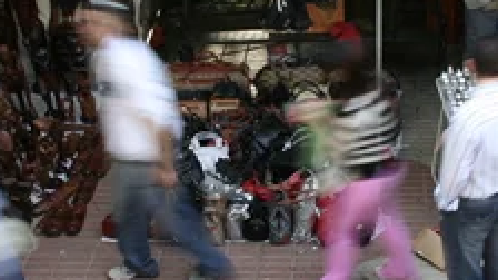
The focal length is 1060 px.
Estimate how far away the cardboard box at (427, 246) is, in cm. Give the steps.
Edges: (429, 227), (434, 268)
True size ≈ 27.2 cm
Size in pixels = √((434 - 429)² + (268 - 227)²) = 41 px
Distance from the camera = focal length · true size / size in pixels = 1060 · 27.2 / 41 = 703.2 cm
